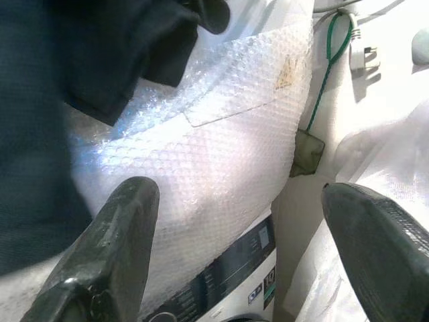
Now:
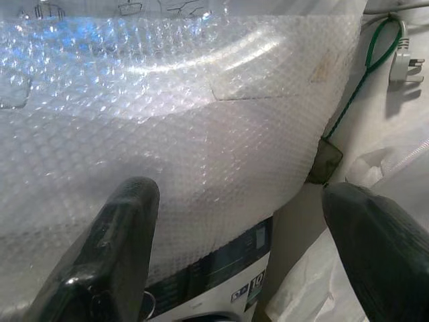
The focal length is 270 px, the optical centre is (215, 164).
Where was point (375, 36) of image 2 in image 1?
[330, 31]
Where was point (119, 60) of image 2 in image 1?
hidden
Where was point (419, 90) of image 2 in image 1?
[379, 74]
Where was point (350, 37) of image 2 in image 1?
[304, 41]
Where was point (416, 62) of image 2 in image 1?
[370, 49]
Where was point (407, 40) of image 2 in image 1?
[358, 30]
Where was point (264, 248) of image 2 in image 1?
[269, 246]
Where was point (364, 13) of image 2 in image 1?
[315, 12]
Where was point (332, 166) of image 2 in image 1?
[317, 155]
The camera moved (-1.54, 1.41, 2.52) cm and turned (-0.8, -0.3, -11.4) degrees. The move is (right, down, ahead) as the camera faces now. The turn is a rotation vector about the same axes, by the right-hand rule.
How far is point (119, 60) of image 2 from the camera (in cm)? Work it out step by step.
In image 1: hidden, so can't triangulate
Depth ~ 20.5 cm
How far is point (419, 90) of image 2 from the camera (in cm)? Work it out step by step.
In image 1: (379, 74)
Lens distortion: too large to triangulate
Depth ~ 38.9 cm
